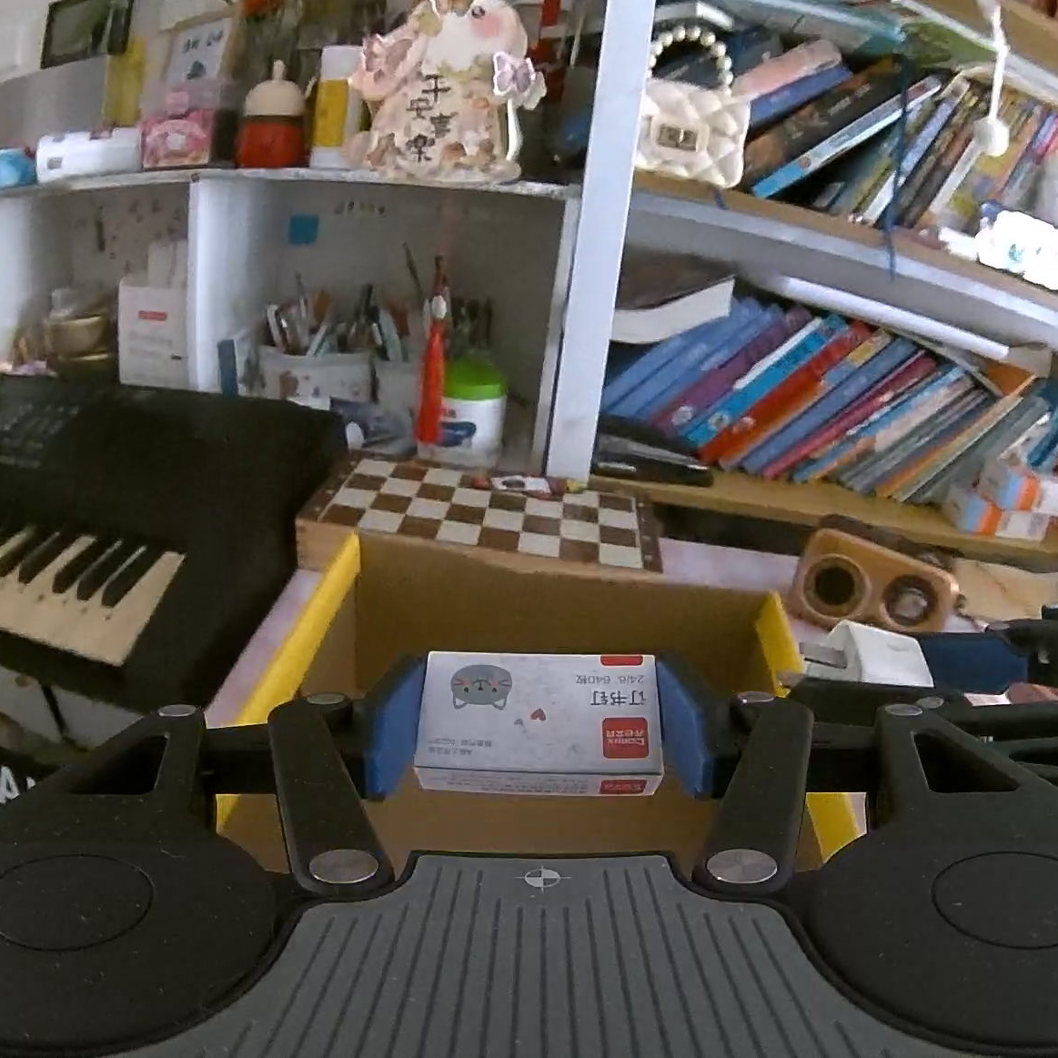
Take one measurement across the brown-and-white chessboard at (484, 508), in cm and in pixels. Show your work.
True size ≈ 27.9 cm
Edge pixels: (323, 485), (657, 534)
Size in the image = sqrt((657 - 323)^2 + (534 - 485)^2) = 338 px
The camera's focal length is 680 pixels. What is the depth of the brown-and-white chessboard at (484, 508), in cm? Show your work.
Depth = focal length * true size / size in the image = 680 * 27.9 / 338 = 56.1 cm
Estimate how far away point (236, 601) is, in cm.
44.3
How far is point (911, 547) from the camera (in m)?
0.505
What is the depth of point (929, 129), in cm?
53.8
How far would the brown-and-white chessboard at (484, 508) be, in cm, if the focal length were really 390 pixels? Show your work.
Depth = focal length * true size / size in the image = 390 * 27.9 / 338 = 32.2 cm
